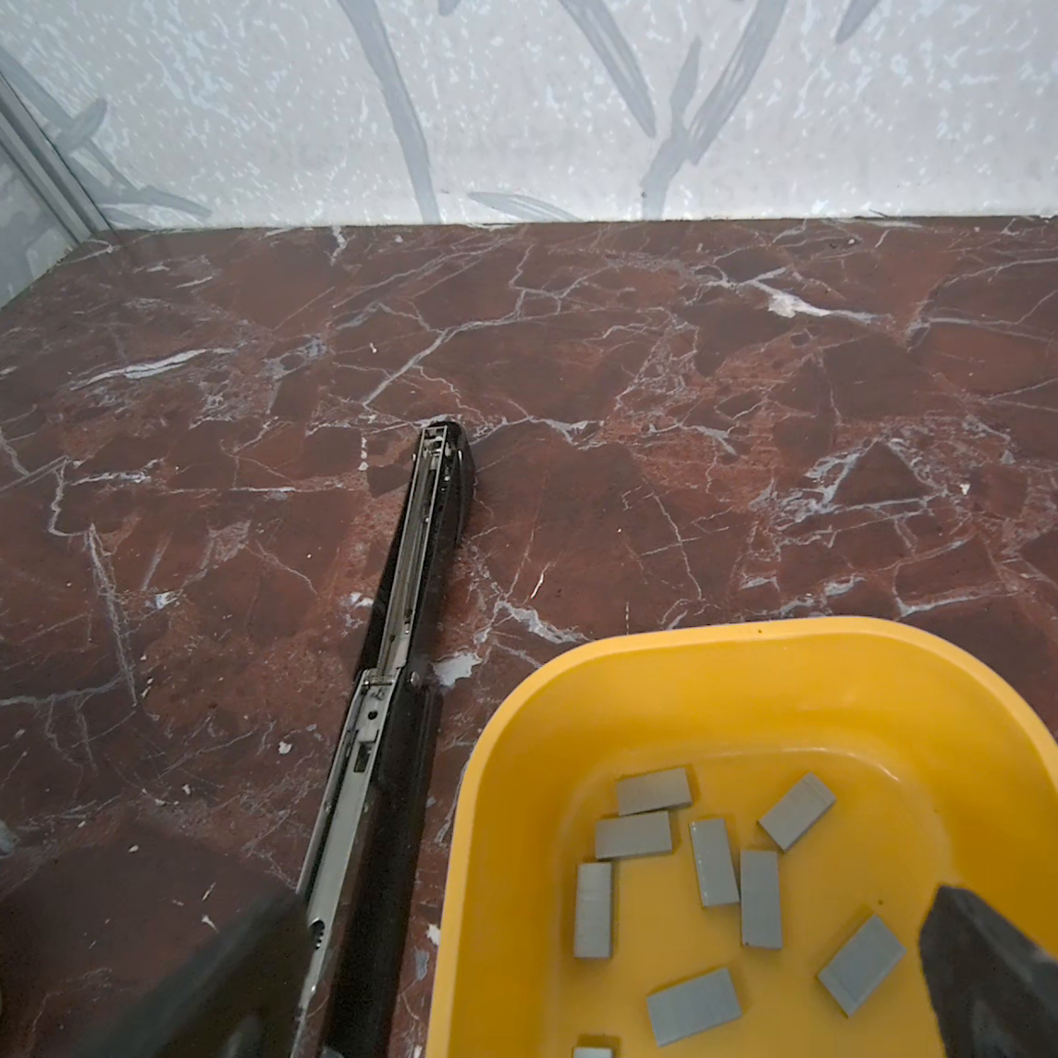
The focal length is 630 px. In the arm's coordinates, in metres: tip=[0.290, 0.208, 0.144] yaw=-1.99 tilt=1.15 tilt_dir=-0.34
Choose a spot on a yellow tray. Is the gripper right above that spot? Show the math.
Yellow tray: at (802, 637)
Going straight down, the gripper lands at: (670, 1007)
Error right in the picture ≈ 0.051 m
Error up in the picture ≈ 0.084 m
Picture right, in the arm's axes = (cos(yaw), sin(yaw)) = (cos(-1.99), sin(-1.99)) = (-0.407, -0.913)
Picture up, in the arm's axes = (-sin(yaw), cos(yaw)) = (0.913, -0.407)
Move = error right * picture right + error up * picture up = 0.051 * (-0.407, -0.913) + 0.084 * (0.913, -0.407) = (0.056, -0.081) m
Goal = tip + move = (0.290, 0.208) + (0.056, -0.081) = (0.346, 0.127) m
Length of the move = sqrt(0.056^2 + (-0.081)^2) = 0.098 m
Lined up (within 0.02 m)? 0.098 >= 0.02, so no
